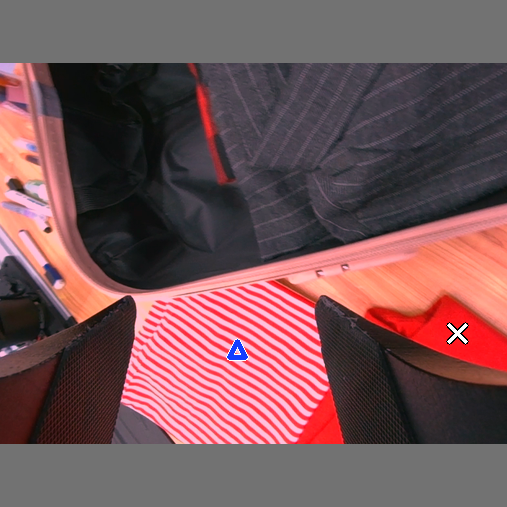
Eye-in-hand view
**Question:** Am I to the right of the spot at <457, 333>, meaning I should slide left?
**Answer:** No

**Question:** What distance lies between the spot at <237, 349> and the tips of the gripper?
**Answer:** About 8.5 in

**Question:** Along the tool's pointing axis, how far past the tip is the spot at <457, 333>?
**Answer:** About 1.6 in

